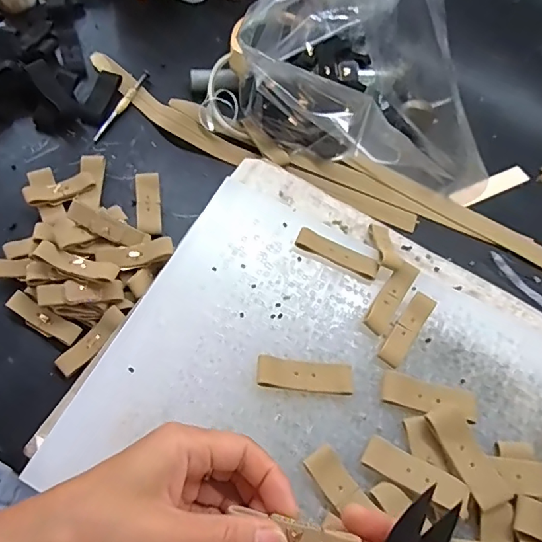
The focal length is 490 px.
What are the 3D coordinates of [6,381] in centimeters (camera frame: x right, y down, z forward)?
(-19.3, 8.0, 33.7)

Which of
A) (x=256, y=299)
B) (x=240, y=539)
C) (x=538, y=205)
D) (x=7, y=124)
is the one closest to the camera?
(x=240, y=539)

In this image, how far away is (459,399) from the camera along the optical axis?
0.333 metres

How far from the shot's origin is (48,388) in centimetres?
34.2

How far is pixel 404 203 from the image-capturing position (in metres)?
0.462

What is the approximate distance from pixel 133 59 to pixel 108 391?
0.377 meters

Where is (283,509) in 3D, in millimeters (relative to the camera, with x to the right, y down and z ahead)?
(5, 112, 231)

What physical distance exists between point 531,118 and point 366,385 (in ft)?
1.180

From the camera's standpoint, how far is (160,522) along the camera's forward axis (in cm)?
20.1

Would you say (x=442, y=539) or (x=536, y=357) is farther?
(x=536, y=357)

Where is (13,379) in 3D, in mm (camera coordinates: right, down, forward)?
(-188, 79, 338)

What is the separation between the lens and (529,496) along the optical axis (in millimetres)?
311

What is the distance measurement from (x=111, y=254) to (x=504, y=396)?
0.295 m

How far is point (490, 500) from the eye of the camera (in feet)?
0.997

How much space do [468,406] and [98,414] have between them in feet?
0.777

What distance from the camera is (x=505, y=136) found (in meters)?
0.521

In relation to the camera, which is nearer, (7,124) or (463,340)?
(463,340)

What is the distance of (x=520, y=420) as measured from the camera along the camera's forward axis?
13.51 inches

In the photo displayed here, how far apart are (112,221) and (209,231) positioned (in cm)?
7.5

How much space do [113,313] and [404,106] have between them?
33.2cm

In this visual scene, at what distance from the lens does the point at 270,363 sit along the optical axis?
0.326 metres

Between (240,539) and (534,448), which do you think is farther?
(534,448)

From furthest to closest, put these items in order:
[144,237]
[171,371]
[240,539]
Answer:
[144,237]
[171,371]
[240,539]
